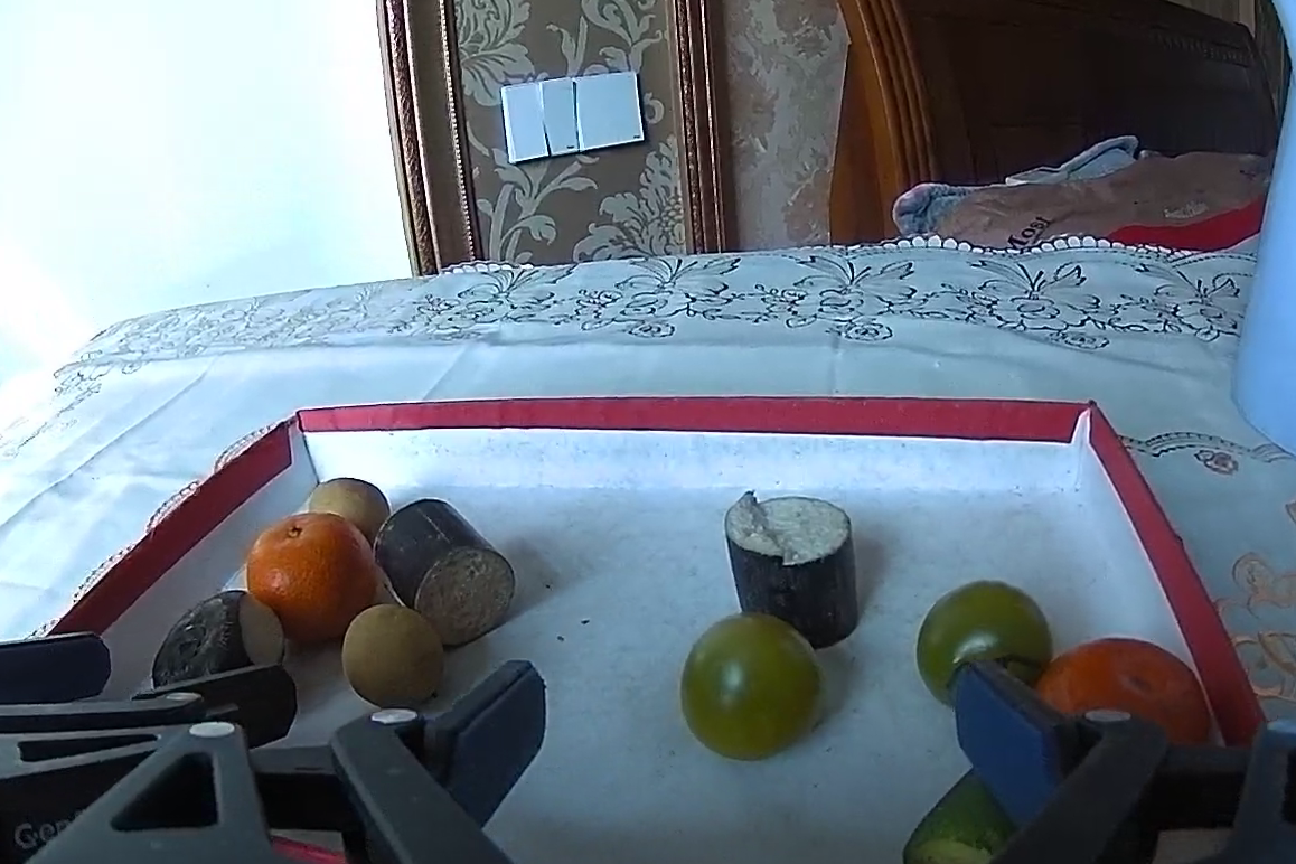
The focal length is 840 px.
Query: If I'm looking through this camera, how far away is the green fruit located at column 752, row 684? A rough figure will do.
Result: About 18 centimetres.
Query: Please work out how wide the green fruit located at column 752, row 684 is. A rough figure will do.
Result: About 3 centimetres.
